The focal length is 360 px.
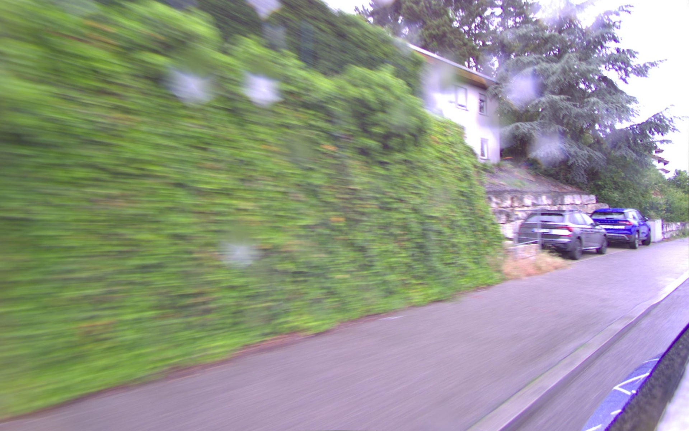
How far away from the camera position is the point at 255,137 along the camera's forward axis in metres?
4.63

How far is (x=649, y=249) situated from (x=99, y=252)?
1795cm

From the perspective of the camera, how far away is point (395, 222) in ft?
19.3

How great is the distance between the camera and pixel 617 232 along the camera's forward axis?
14.6 meters

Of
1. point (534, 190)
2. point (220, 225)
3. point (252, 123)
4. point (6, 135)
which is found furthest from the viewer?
point (534, 190)

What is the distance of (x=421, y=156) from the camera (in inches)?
260

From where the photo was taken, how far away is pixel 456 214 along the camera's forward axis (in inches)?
278

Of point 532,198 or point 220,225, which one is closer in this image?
point 220,225

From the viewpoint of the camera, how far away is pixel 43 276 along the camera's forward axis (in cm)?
282

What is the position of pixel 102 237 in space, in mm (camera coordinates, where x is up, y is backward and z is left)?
(-226, -3156, 2100)

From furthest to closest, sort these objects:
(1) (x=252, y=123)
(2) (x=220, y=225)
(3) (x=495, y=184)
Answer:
(3) (x=495, y=184), (1) (x=252, y=123), (2) (x=220, y=225)

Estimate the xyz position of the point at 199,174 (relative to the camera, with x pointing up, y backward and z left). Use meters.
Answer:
(0.40, -3.92, 1.55)

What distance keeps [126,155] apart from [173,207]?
0.63 metres

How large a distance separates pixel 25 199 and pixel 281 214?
2.46 metres

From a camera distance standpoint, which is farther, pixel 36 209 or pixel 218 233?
pixel 218 233

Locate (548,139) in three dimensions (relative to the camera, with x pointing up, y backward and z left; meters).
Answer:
(3.71, -19.13, -11.20)

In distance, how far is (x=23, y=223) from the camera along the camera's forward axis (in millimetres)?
2840

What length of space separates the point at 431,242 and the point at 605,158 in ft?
61.1

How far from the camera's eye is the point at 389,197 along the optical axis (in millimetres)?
5855

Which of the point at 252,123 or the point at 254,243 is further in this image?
the point at 252,123

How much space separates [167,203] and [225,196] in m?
0.66

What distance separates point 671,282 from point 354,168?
23.9 ft

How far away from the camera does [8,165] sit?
275 cm
